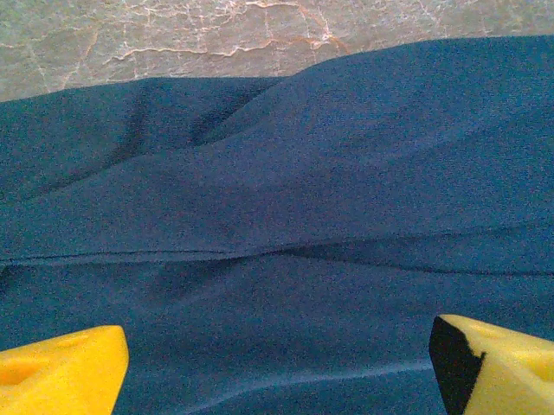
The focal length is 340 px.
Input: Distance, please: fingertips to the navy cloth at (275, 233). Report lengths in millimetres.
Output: Around 59 millimetres
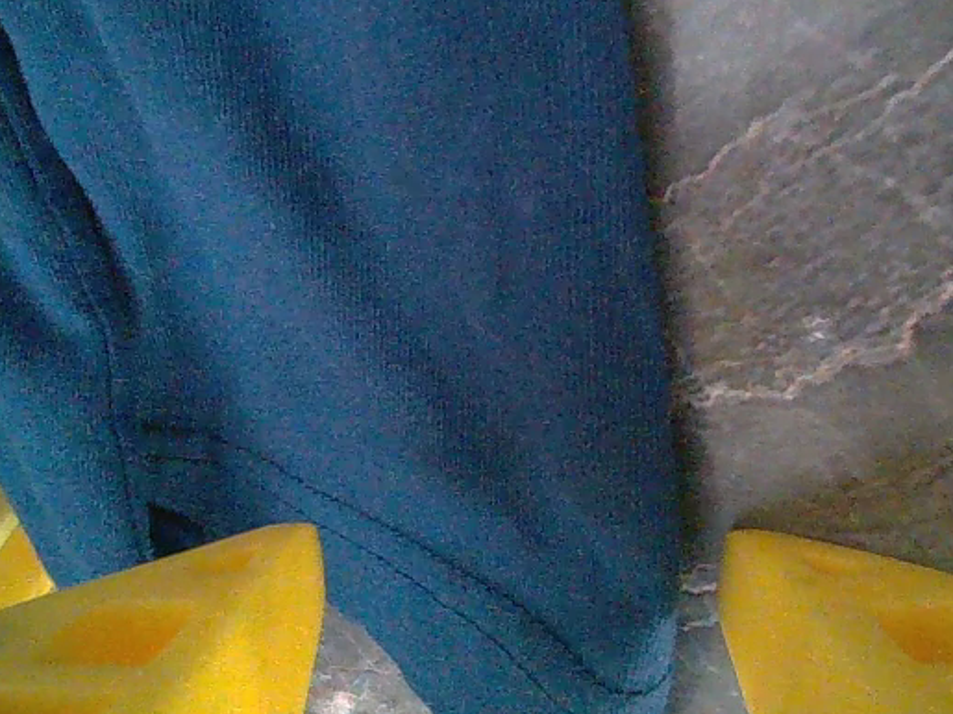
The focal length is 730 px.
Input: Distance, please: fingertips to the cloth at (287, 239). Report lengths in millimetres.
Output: Around 54 millimetres
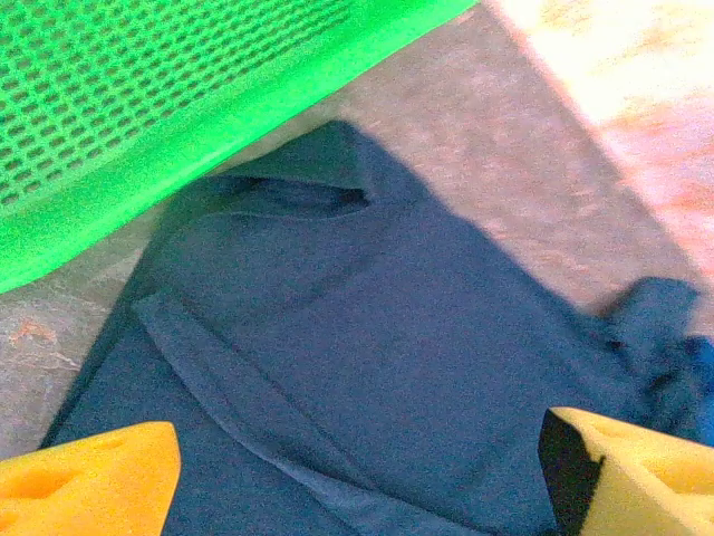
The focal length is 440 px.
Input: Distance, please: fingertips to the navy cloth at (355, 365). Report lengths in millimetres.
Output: Around 224 millimetres
